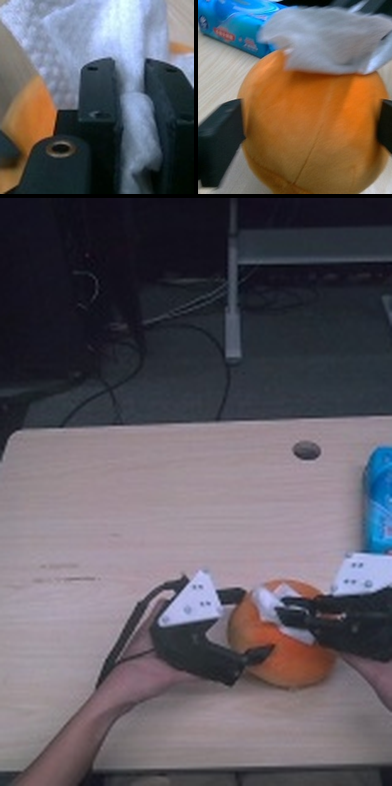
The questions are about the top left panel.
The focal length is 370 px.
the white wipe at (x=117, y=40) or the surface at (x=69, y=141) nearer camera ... The surface at (x=69, y=141)
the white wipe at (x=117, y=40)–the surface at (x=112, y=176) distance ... 4.6 cm
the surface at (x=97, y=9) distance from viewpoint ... 12.2 cm
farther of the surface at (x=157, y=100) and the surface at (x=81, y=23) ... The surface at (x=81, y=23)
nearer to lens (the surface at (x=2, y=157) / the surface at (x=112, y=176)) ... The surface at (x=112, y=176)
